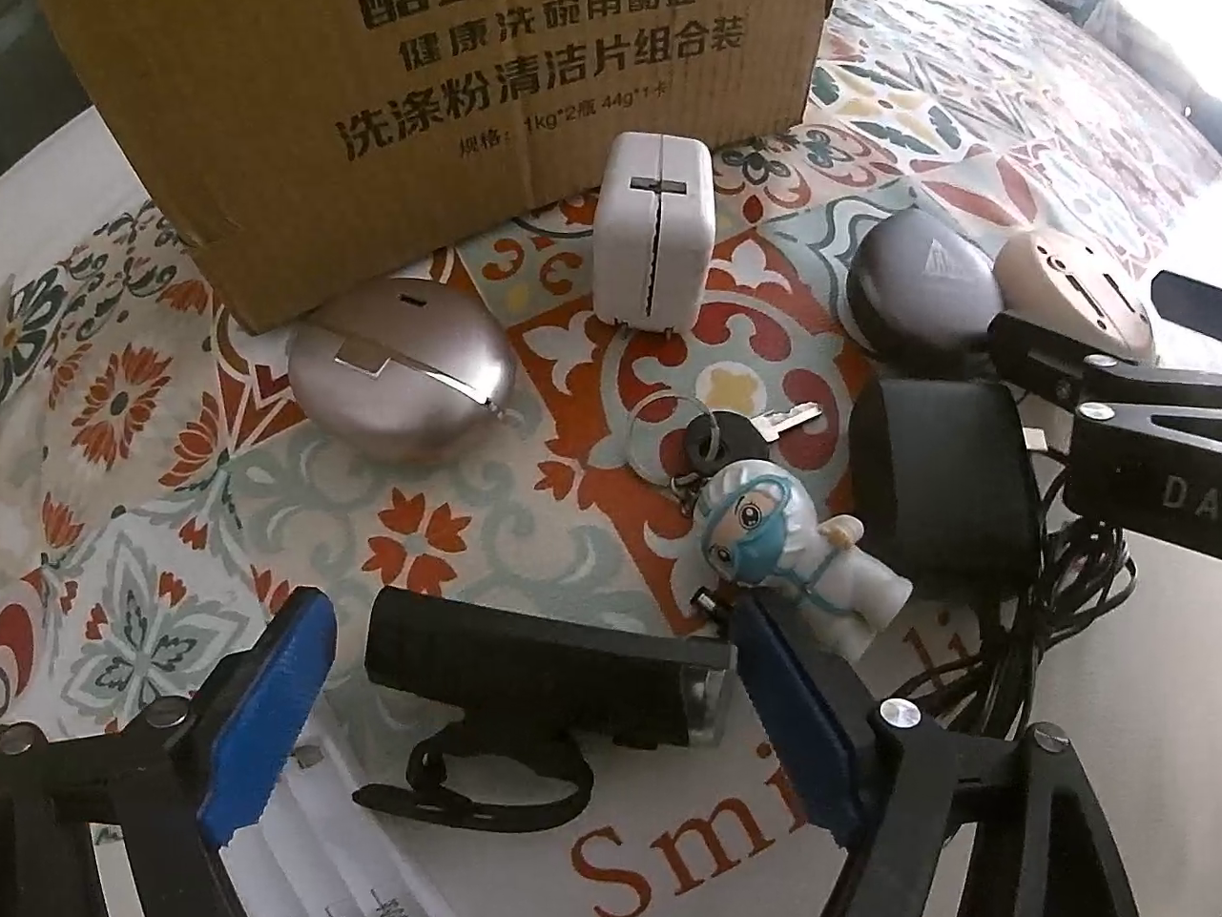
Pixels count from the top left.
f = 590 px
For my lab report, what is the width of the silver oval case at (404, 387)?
Approx. 5.2 cm.
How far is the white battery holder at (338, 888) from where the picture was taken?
Approx. 9.9 cm.
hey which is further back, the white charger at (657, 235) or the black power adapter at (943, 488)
The white charger.
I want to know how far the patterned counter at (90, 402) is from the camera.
Approx. 18.4 cm.
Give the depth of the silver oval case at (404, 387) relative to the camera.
Approx. 13.4 cm.
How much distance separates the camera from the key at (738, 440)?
Approx. 14.1 cm.
